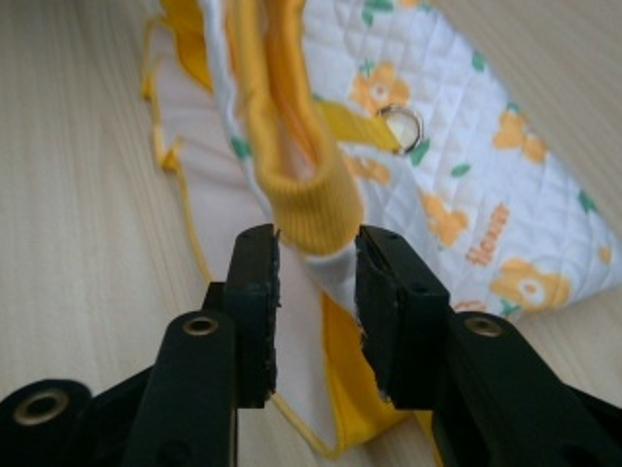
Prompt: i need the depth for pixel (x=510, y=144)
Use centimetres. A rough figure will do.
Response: about 19 centimetres

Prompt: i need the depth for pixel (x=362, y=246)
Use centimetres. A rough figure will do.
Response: about 10 centimetres

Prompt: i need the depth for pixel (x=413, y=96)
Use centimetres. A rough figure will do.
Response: about 20 centimetres

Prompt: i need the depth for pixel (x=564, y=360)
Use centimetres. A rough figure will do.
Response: about 18 centimetres

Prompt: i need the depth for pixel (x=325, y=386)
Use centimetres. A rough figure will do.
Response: about 17 centimetres

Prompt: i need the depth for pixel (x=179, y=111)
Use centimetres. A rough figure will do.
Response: about 21 centimetres

